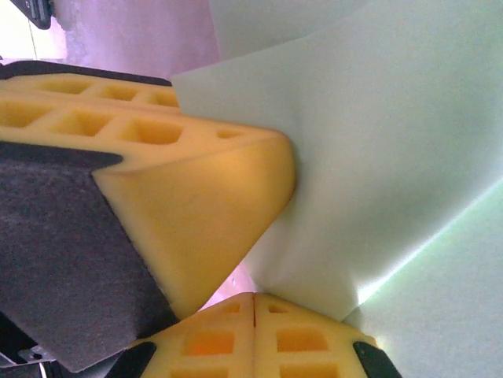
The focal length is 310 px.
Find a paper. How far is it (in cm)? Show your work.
Pixel: (385, 98)
Opposite edges: (330, 27), (415, 251)
Span in pixels = √((415 − 330)² + (251 − 27)²) = 240 px
Actual span ≈ 4.3 cm
Depth = focal length × actual span / span in pixels = 310 × 4.3 / 240 = 5.6 cm
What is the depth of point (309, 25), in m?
0.060
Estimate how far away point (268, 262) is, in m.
0.088
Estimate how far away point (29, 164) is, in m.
0.041
